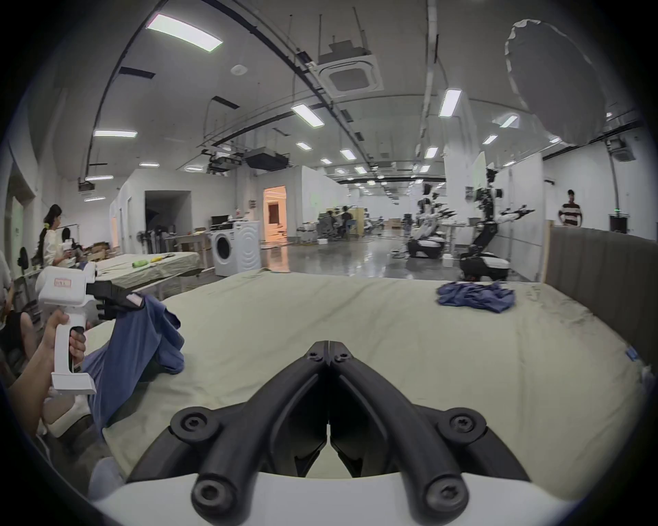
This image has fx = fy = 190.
viewer distance to the surface at 398,111 ... 5.41 meters.
relative depth the surface at 294,235 wrt the surface at 335,95 ... 4.82 meters.
less depth (the surface at 372,204 vs the surface at 338,286) ... The surface at 338,286.
